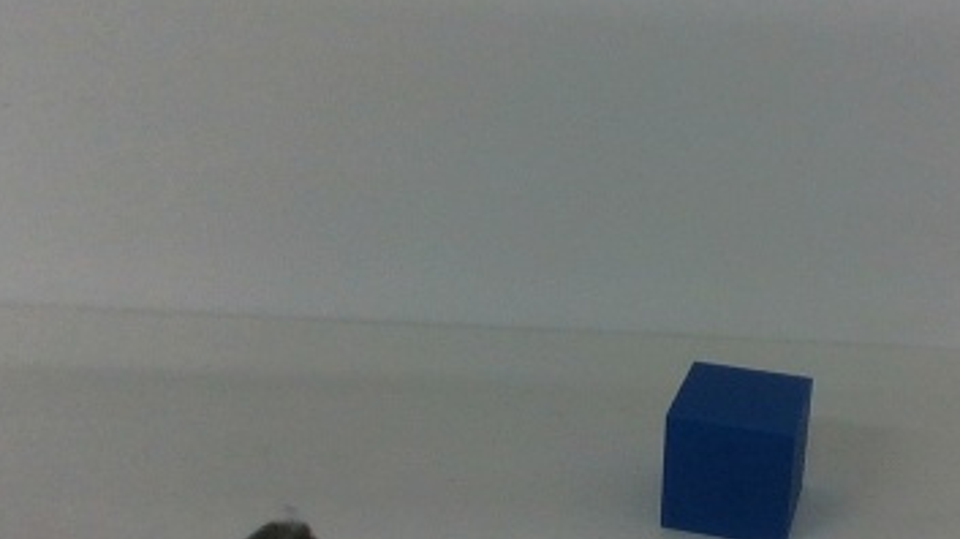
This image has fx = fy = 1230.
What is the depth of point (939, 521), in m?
0.498
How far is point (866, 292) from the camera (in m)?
0.648
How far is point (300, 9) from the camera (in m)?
0.605
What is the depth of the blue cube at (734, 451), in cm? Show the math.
Physical size ≈ 6.7 cm
Edges: (722, 535), (746, 368)
Size in pixels = sqrt((746 - 722)^2 + (535 - 368)^2) = 169 px
Depth = focal length * physical size / size in pixels = 1230 * 6.7 / 169 = 48.8 cm
